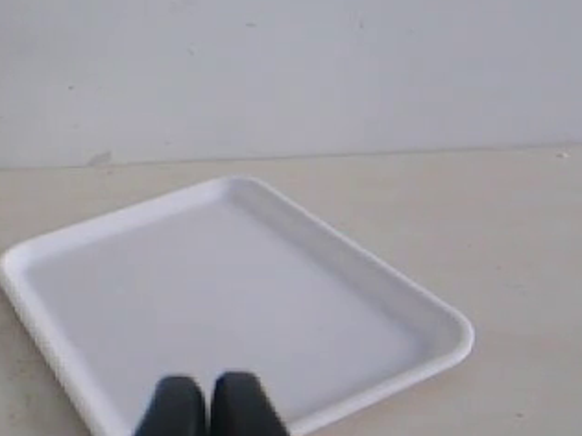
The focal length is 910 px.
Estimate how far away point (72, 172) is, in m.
0.724
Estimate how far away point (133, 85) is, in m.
0.690
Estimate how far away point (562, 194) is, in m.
0.600
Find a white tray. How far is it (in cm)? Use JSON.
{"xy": [209, 279], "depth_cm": 55.2}
